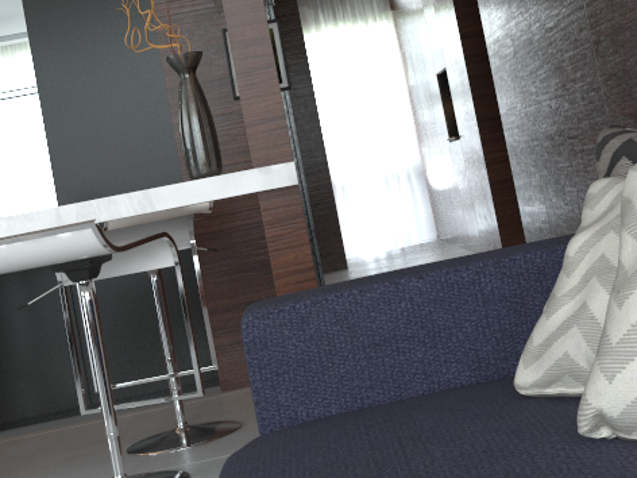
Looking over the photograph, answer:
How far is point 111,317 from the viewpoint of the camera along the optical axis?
183 inches

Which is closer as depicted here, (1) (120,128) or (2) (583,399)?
(2) (583,399)

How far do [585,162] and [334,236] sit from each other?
4.72 metres

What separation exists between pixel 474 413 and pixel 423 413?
0.33 ft

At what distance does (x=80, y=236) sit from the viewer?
9.61 feet

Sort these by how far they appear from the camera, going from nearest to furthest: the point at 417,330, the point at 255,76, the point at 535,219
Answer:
1. the point at 417,330
2. the point at 255,76
3. the point at 535,219

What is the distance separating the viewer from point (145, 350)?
4666mm

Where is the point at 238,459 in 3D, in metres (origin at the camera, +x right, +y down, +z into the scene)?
(-0.12, 0.33, 1.88)

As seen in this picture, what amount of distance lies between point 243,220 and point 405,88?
6259 millimetres

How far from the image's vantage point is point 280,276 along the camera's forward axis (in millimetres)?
3140

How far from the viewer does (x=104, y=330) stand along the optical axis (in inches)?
183

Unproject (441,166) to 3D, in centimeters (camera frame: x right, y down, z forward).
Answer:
(97, -56, 929)

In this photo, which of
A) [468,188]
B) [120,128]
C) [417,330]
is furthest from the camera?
[468,188]

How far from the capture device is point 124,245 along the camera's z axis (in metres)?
3.03

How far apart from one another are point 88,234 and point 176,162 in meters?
1.74

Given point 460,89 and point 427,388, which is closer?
point 427,388

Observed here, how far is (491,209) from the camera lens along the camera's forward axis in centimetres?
727

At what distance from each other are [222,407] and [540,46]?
2.06 metres

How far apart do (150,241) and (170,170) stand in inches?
58.7

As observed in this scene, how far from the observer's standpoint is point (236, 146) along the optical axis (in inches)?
177

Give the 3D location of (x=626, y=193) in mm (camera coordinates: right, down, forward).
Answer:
(412, -60, 1578)

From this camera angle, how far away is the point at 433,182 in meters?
10.1
